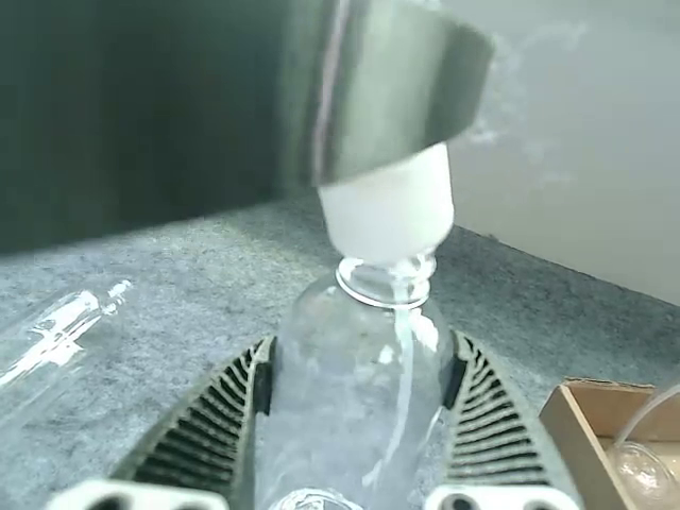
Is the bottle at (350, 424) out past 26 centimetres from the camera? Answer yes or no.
no
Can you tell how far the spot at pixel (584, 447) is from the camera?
23.0 centimetres or so.
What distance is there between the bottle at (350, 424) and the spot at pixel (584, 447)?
About 16.9 centimetres apart.
